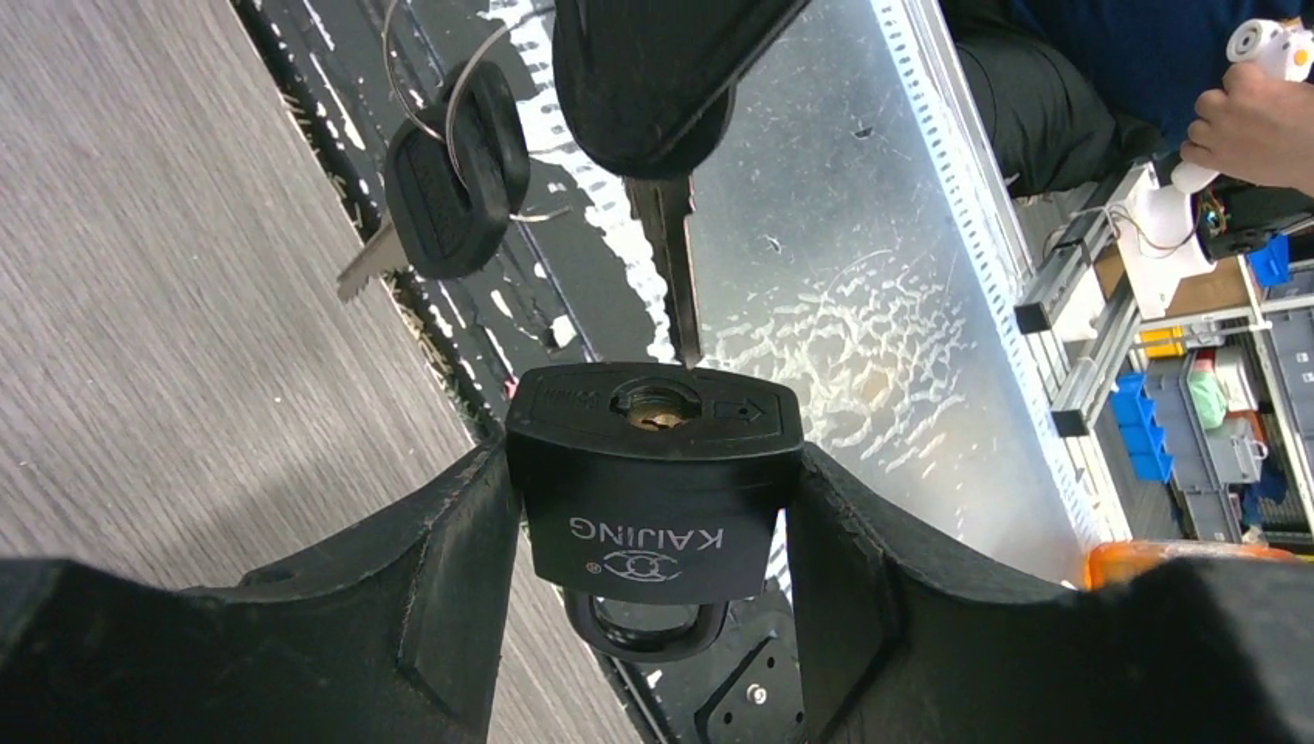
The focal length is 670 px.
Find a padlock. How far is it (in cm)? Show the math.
Position in the image: (654, 481)
Edge pixels: (527, 512), (778, 512)
Apparent size = 778 - 527 = 251 px
True size ≈ 4.9 cm
Depth = focal length · true size / apparent size = 670 · 4.9 / 251 = 13.1 cm
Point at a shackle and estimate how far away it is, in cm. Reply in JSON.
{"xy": [643, 628], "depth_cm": 17.5}
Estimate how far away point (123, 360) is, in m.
0.218
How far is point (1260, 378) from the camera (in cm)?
290.0
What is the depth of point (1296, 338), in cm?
272.0
